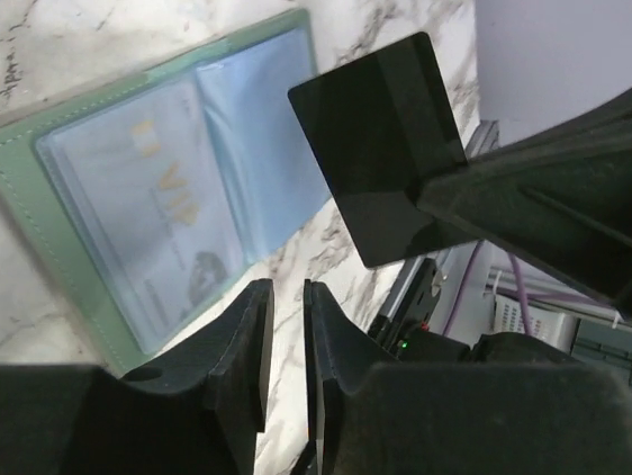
pixel 70,118 → pixel 398,16 length (metres)	0.240
pixel 559,239 vs pixel 70,118 closest	pixel 70,118
distance camera to pixel 33,226 (metres)	0.132
depth reading for pixel 16,148 (metres)	0.123
larger camera distance pixel 398,16 or pixel 543,221	pixel 398,16
depth reading for pixel 118,202 (metres)	0.150
